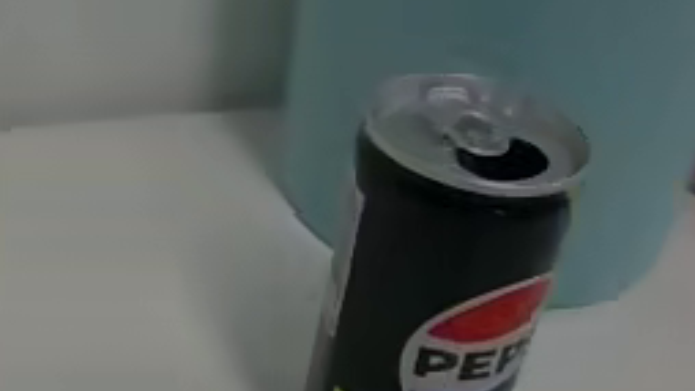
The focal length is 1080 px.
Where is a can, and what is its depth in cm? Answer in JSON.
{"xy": [436, 296], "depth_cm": 23.0}
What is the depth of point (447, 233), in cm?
22.2
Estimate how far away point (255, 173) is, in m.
0.407
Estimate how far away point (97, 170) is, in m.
0.394
